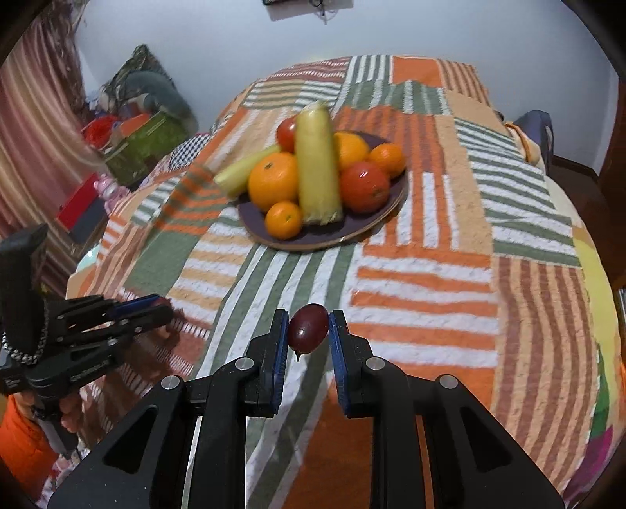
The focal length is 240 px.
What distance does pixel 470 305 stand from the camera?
14.3cm

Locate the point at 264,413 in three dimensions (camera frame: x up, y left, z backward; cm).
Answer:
(-5.0, 1.3, -6.6)

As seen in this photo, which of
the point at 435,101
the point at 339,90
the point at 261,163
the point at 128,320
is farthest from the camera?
the point at 339,90

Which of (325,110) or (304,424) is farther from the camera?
(325,110)

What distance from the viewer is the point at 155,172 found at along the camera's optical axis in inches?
34.76

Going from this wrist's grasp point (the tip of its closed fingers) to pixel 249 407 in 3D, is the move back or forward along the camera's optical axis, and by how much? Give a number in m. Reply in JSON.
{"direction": "back", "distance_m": 0.064}

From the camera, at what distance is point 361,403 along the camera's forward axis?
2.58 inches

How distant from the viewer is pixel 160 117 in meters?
1.142

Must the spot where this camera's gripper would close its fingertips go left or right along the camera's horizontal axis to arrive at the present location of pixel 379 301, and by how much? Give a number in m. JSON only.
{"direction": "right", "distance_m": 0.052}

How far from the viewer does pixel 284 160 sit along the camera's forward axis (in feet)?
0.736

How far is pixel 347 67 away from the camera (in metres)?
0.426

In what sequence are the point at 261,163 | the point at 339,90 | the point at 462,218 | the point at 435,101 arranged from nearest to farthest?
1. the point at 462,218
2. the point at 261,163
3. the point at 435,101
4. the point at 339,90

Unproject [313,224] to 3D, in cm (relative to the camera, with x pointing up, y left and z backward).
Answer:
(3.3, -0.8, -23.2)

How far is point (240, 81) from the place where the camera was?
108.7 centimetres

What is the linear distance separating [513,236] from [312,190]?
0.188m

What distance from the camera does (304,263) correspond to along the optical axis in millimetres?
207

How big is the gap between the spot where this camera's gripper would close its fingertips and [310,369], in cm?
4.4

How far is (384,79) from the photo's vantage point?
383 mm

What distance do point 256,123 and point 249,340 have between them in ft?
1.301

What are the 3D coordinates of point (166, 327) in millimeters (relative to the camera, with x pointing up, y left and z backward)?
(-66, 136, -202)

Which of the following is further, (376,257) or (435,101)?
(435,101)

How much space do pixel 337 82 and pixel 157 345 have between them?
0.552 meters

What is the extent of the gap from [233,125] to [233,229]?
25.7 centimetres

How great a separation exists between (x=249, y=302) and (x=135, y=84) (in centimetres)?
167.3

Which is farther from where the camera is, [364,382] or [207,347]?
[207,347]

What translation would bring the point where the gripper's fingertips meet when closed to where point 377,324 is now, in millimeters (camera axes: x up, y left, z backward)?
(-8, -48, -27)

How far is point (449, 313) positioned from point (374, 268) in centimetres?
6.9
